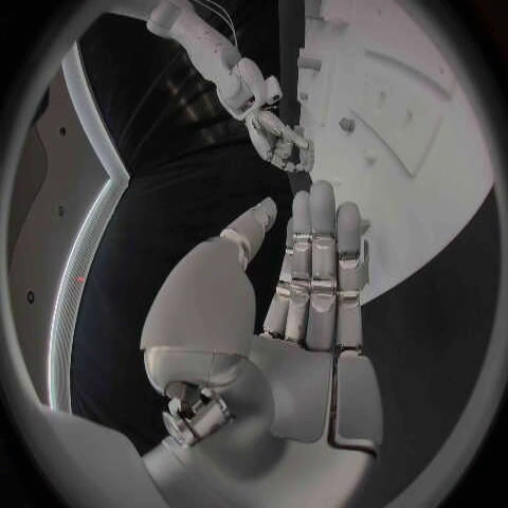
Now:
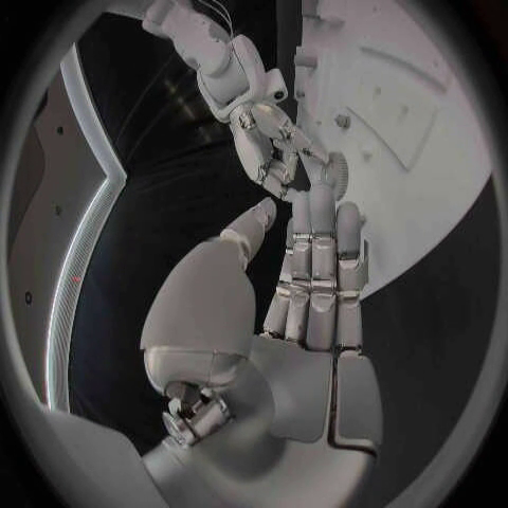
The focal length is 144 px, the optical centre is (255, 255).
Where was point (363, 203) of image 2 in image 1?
[367, 207]
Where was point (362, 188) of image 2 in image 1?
[366, 192]
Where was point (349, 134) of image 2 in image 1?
[354, 138]
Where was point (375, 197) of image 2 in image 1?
[379, 201]
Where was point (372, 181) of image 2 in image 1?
[376, 185]
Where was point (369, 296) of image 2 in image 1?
[376, 299]
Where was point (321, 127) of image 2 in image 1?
[324, 130]
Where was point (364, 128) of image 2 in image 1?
[368, 132]
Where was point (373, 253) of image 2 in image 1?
[376, 256]
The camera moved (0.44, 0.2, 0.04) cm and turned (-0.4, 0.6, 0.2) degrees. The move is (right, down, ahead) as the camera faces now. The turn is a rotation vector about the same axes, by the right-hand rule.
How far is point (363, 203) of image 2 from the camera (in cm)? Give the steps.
Same point in image 1: (367, 207)
Lens distortion: too large to triangulate
Depth by eye ~ 15.1 cm
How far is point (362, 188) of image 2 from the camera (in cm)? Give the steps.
Same point in image 1: (366, 192)
Lens distortion: too large to triangulate
Depth by eye ~ 14.8 cm
